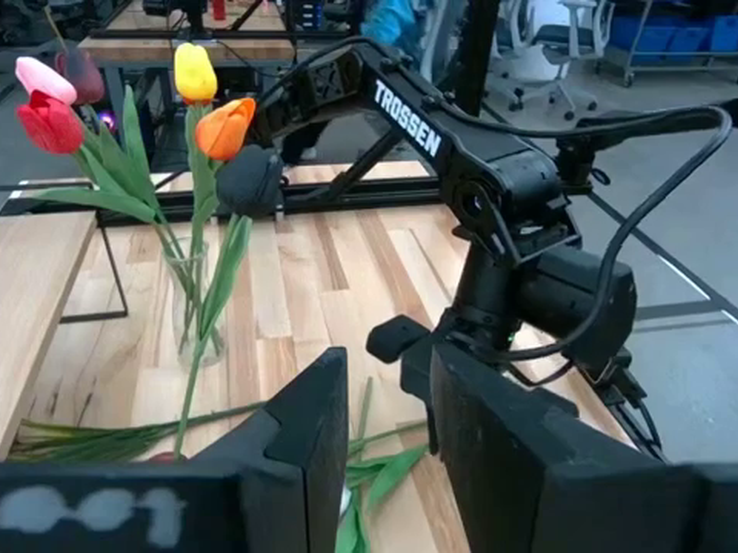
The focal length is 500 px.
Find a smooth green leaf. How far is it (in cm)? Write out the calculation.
Location: (392, 475)
Endpoints: (367, 499), (420, 447)
Size in the image = sqrt((420 - 367)^2 + (499 - 447)^2) = 74 px
Physical size: about 7.2 cm
Depth = focal length * physical size / size in the image = 500 * 7.2 / 74 = 48.6 cm
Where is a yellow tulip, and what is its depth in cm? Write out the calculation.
Location: (194, 68)
Endpoints: (195, 45), (195, 102)
Size in the image = 102 - 45 = 57 px
Physical size: about 4.6 cm
Depth = focal length * physical size / size in the image = 500 * 4.6 / 57 = 40.4 cm
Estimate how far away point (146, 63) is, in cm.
180.9
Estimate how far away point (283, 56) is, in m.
1.88
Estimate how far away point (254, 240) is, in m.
0.78
